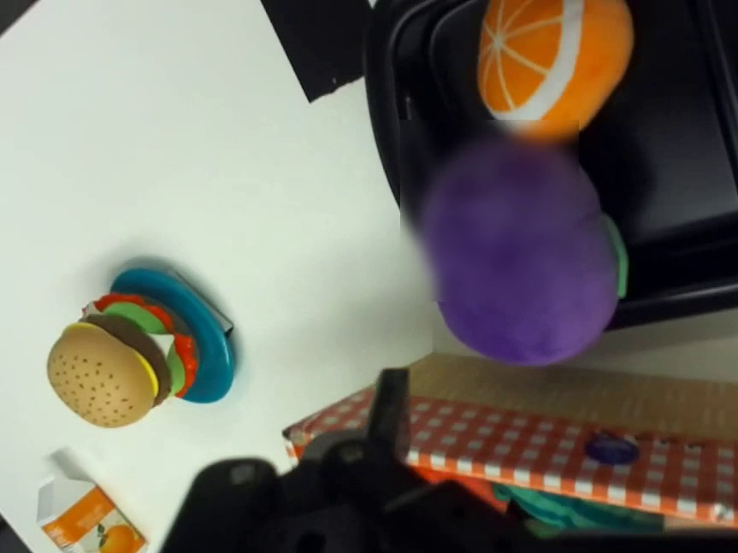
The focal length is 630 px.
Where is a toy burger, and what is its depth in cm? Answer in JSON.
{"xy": [141, 353], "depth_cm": 36.7}
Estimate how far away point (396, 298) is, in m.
0.33
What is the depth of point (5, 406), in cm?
55.1
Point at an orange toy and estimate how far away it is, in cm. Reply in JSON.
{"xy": [556, 41], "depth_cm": 19.2}
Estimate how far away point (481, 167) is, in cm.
21.3
